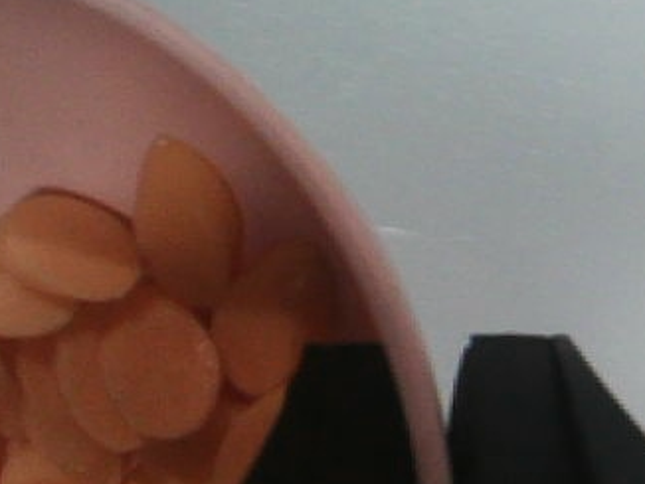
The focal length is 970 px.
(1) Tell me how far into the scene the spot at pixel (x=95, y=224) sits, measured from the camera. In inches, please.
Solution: About 6.0 inches
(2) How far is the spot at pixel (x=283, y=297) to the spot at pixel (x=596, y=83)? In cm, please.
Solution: About 14.7 centimetres
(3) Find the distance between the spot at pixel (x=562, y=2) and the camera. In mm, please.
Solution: About 262 millimetres
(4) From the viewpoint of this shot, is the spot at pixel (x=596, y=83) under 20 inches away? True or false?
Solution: True
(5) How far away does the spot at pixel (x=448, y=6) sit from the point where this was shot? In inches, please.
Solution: About 10.6 inches
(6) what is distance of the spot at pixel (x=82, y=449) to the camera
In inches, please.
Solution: About 6.2 inches
